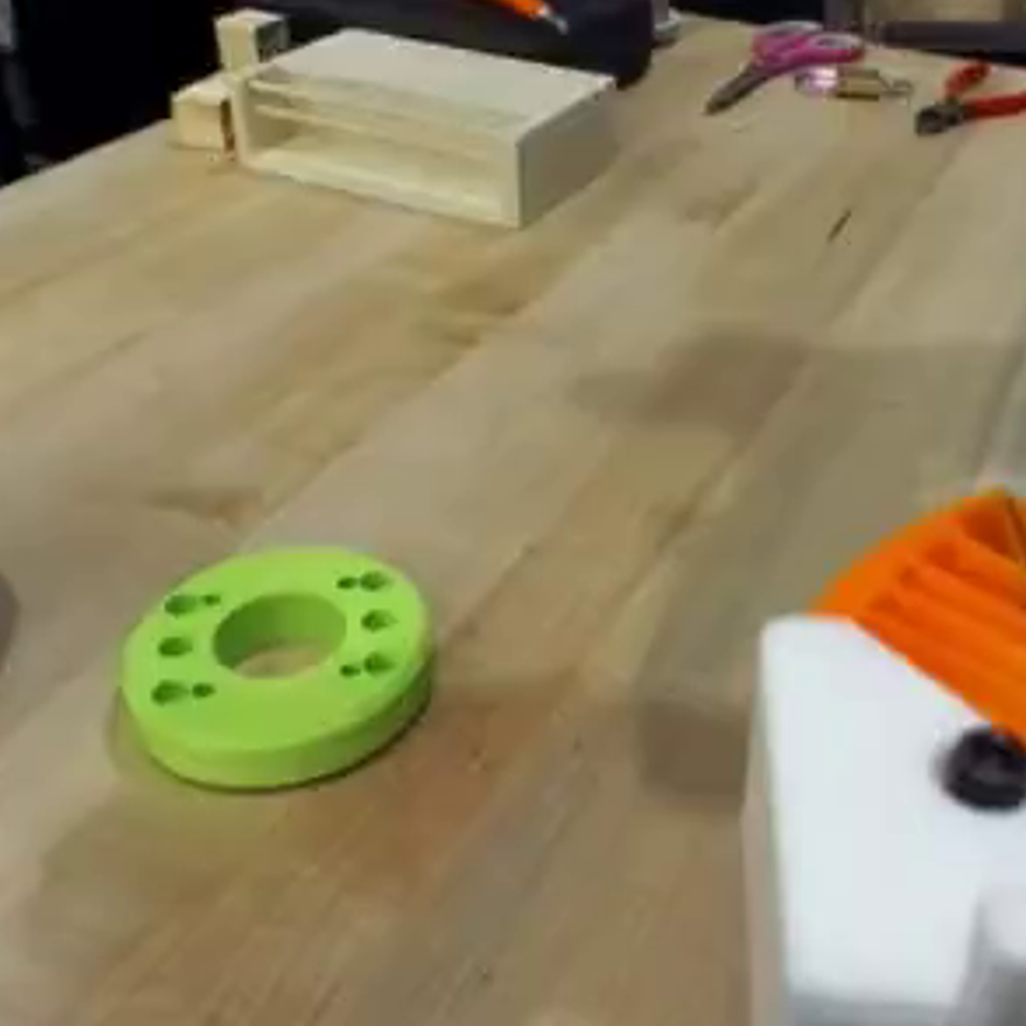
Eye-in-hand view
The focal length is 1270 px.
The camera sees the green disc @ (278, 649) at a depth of 15.5 inches.
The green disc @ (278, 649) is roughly 3.4 inches across.
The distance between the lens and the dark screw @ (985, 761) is 4.5 inches.
